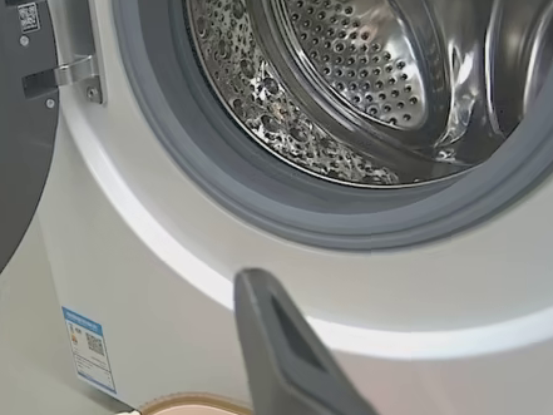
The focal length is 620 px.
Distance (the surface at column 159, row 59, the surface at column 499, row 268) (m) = 0.273
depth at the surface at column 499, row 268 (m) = 0.427
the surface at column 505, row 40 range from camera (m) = 0.694
